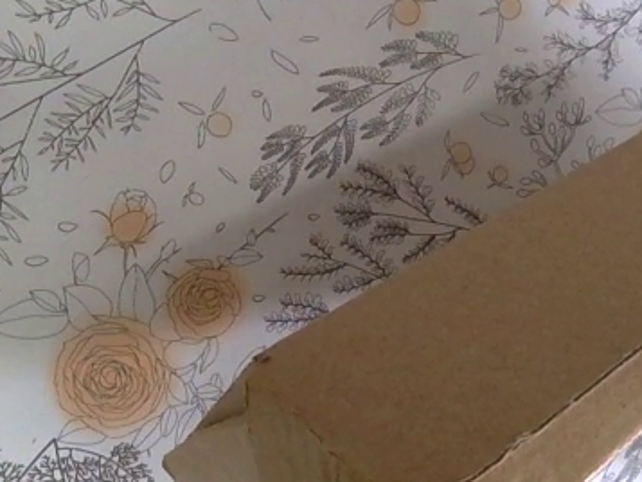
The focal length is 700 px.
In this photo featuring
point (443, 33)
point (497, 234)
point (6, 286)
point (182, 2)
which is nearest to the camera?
point (497, 234)

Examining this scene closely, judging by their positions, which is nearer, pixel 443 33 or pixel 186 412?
pixel 186 412

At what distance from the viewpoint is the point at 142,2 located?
25.5 cm

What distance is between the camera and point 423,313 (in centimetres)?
10.5

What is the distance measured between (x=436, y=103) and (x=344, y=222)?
0.063 m

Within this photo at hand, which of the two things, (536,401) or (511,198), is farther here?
(511,198)

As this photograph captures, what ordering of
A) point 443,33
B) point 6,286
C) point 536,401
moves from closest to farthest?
point 536,401, point 6,286, point 443,33

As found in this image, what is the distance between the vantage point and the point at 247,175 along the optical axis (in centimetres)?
26.4

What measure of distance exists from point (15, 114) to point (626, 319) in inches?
8.28

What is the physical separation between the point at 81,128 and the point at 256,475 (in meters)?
0.170

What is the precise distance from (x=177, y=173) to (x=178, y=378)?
0.244 ft

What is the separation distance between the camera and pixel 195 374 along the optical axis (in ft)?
0.842

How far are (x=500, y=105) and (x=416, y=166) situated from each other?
47 millimetres

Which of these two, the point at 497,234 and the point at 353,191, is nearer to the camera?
the point at 497,234

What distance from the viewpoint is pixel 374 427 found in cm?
8.9

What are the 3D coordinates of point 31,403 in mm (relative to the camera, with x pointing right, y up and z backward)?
(-100, -56, -240)

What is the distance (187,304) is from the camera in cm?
25.7

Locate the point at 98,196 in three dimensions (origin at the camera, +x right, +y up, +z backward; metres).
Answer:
(-0.078, 0.015, -0.249)

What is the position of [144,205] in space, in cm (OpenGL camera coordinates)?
(-6.3, 1.2, -25.3)

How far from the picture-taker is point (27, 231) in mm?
242

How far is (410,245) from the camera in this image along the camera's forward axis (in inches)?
11.15

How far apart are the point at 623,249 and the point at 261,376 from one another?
0.208 feet

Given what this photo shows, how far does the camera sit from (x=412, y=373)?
0.316 ft
